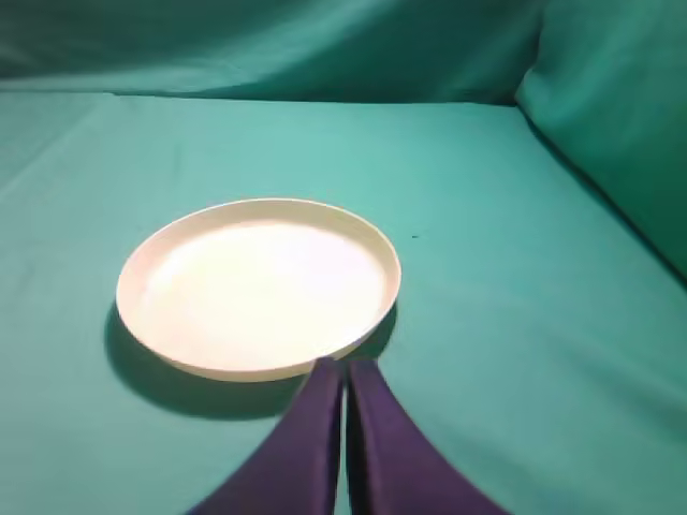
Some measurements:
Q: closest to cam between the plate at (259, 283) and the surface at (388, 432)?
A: the surface at (388, 432)
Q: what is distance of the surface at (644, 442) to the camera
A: 27.0 centimetres
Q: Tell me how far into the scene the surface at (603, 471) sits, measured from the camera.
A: 25.7 centimetres
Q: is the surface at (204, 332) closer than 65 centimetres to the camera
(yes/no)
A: yes
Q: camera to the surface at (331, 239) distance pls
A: 42.1 centimetres
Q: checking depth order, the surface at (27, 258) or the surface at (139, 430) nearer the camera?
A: the surface at (139, 430)
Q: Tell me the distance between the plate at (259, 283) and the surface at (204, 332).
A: 5.6 centimetres
